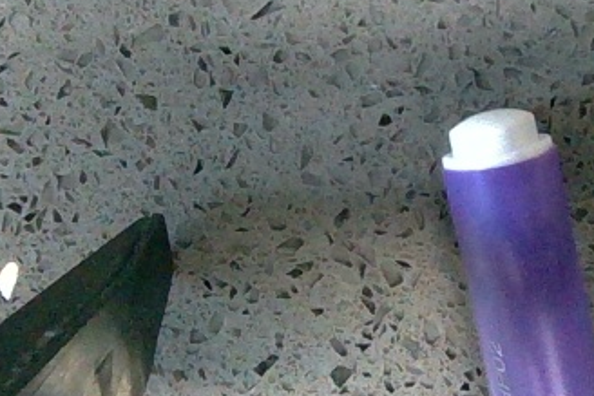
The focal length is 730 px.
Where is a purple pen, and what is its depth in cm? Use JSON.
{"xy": [504, 172], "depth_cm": 9.1}
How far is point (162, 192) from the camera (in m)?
0.106
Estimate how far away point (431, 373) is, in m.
0.105
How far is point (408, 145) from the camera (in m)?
0.105
